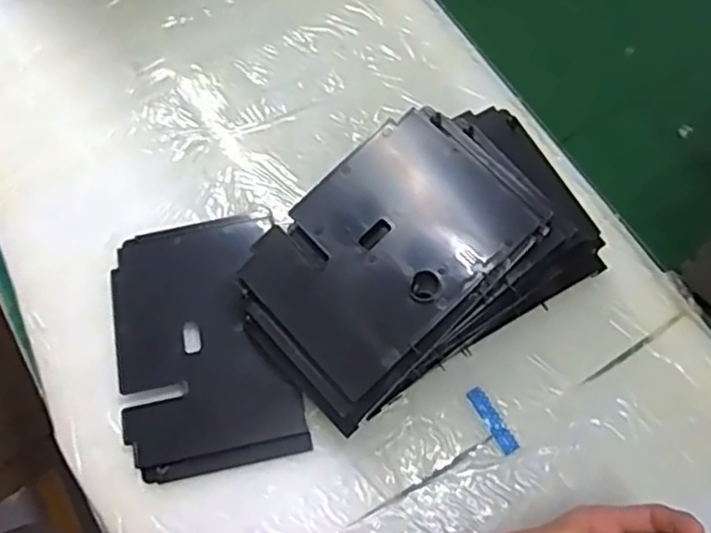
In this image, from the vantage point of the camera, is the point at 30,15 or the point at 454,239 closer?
the point at 454,239

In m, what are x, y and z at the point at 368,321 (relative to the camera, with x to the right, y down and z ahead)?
(0.008, 0.035, 0.437)

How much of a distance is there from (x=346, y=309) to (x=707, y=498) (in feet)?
0.887

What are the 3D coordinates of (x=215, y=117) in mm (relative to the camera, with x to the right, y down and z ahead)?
(-116, -124, 577)

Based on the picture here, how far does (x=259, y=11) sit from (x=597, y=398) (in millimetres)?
434

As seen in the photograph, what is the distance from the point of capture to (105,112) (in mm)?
587

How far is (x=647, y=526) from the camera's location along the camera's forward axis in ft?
1.320

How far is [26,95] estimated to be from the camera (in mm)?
598

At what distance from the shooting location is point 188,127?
573 millimetres

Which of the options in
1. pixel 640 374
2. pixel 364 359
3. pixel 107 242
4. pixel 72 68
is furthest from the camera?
pixel 72 68

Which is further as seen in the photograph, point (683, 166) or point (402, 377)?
point (683, 166)

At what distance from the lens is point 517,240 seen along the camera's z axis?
17.08 inches

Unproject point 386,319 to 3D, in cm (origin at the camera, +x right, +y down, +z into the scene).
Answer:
(1.9, 3.4, 43.5)

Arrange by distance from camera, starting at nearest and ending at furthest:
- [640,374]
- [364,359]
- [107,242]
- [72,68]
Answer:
[364,359] → [640,374] → [107,242] → [72,68]

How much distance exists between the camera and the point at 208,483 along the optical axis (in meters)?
0.473

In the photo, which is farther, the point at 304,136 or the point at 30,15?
the point at 30,15

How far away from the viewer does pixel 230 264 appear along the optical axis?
51.5 centimetres

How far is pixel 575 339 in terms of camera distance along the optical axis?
19.29 inches

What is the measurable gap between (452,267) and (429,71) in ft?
0.735

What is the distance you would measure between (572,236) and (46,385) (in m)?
0.387

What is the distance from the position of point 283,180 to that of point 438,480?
258 mm

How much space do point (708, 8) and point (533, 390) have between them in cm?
40.8

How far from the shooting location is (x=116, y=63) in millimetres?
607
